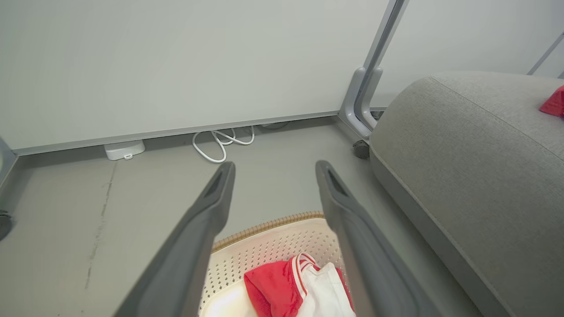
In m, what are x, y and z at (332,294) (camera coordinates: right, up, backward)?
(0.083, -0.233, -0.347)

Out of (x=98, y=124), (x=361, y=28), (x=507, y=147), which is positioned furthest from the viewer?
(x=361, y=28)

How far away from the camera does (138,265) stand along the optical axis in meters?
0.402

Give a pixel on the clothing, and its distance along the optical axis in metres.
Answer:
(272, 285), 0.362 metres

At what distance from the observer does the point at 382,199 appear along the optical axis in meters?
0.617

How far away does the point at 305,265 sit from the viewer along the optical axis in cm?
39.7

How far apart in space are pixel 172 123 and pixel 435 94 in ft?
2.024

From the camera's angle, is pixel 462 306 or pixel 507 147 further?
pixel 462 306

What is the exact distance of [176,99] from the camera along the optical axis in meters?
0.525

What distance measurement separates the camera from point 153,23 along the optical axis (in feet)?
1.329

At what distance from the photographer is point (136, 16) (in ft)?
1.273

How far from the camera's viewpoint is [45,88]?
0.402 metres

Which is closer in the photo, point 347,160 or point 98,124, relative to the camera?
point 98,124

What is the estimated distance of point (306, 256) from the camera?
0.430 meters

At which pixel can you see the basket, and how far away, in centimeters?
[272,225], 33.8 centimeters

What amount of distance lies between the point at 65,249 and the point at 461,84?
0.848 meters

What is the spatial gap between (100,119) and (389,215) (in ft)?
2.492

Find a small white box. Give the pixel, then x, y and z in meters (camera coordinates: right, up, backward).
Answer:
(125, 149), at (-0.425, 0.007, -0.572)

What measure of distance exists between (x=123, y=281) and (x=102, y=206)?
7.36 inches

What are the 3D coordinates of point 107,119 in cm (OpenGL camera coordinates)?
(-41.1, 7.6, -49.3)
